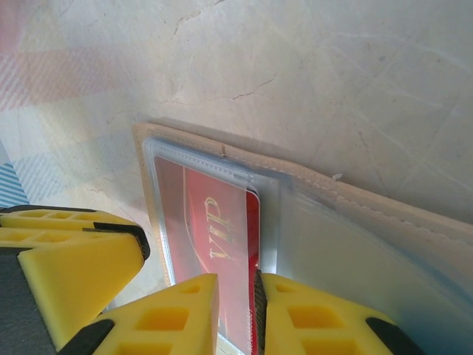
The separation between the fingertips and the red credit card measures 3.6 cm.
